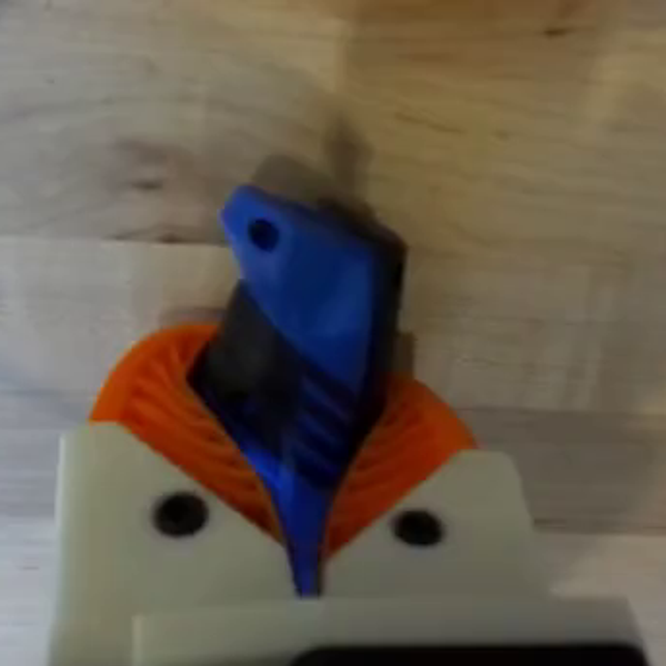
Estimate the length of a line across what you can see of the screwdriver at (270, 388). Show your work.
Real span ≈ 4.9 cm
Opposite edges: (193, 374), (383, 410)
Span in the image = √((383 - 193)² + (410 - 374)²) = 193 px
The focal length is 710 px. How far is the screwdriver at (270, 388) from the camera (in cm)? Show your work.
Depth = focal length · real span / span in the image = 710 · 4.9 / 193 = 18.0 cm
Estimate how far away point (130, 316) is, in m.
0.195
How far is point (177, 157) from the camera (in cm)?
17.8
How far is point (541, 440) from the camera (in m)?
0.216
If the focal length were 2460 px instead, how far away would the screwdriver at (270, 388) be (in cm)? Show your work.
Depth = focal length · real span / span in the image = 2460 · 4.9 / 193 = 62.5 cm
